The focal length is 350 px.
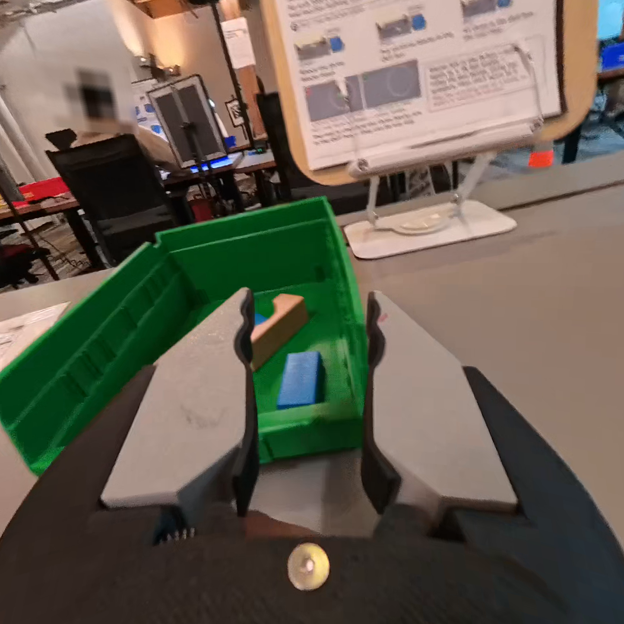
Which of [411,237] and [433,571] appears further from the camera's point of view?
[411,237]

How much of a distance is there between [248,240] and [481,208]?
0.380 meters

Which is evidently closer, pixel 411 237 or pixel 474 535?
pixel 474 535

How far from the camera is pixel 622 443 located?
197mm

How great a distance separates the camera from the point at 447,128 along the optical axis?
398 millimetres

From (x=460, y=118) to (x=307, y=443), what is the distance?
39.1 centimetres

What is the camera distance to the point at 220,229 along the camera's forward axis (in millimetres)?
424

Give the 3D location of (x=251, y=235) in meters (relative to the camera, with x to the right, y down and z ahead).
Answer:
(-0.074, -0.091, 0.424)

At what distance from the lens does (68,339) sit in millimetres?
250

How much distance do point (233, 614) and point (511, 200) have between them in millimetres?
663

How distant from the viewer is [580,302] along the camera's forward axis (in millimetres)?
313

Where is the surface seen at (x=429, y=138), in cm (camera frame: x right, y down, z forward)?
(13.2, -19.5, 40.1)

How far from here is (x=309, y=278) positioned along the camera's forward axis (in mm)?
450

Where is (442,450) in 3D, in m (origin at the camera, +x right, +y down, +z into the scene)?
(0.027, 0.028, 0.070)

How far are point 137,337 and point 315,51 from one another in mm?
353

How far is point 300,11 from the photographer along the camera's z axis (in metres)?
0.378

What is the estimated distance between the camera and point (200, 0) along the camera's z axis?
10.248ft

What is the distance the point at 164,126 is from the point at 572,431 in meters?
1.794

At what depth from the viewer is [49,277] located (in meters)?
3.259

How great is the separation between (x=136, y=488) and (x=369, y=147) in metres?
0.418
